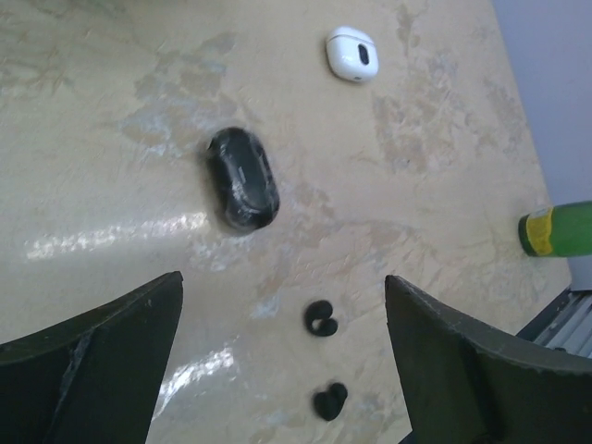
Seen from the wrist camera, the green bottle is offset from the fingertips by 330 millimeters to the right.
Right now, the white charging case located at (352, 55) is 240 millimeters from the gripper tips.
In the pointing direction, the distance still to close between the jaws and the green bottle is 208 millimeters.
